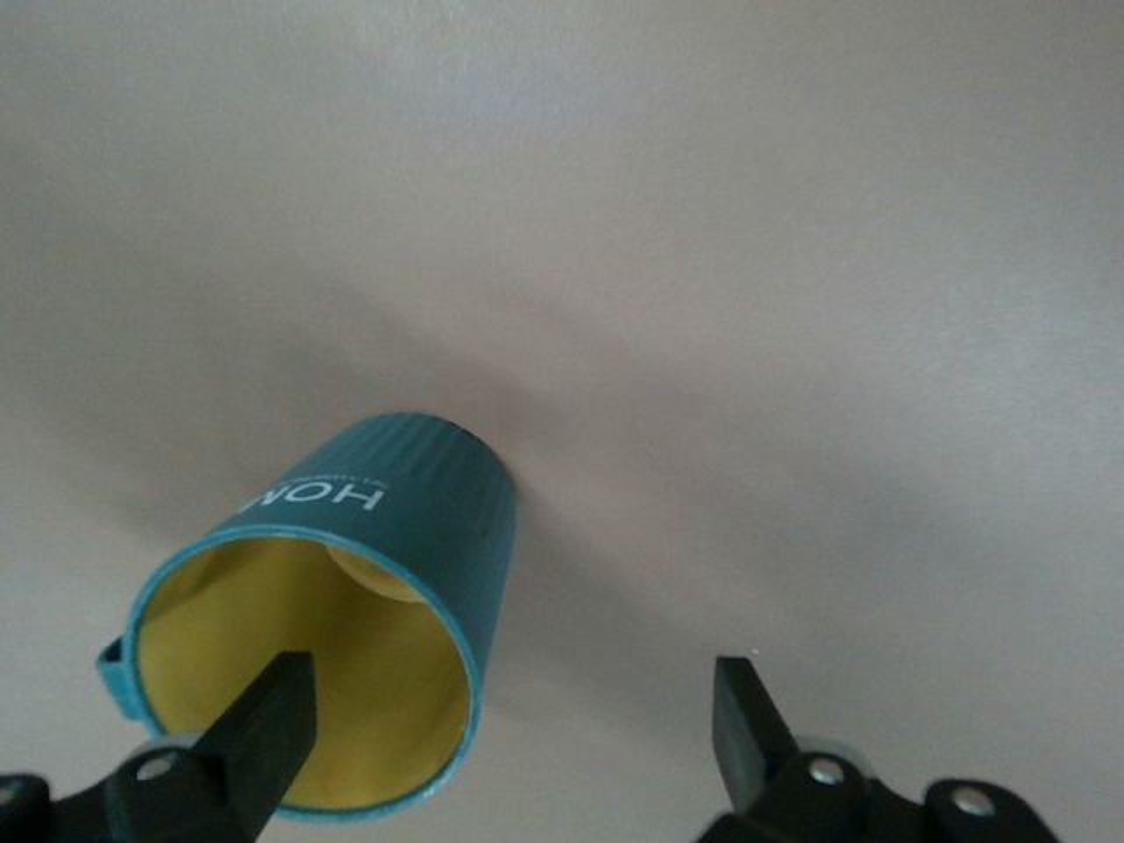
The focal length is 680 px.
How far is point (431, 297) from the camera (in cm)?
22.1
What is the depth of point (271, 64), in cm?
20.3
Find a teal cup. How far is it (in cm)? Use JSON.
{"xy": [322, 583], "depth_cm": 23.8}
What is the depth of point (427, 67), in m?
0.200
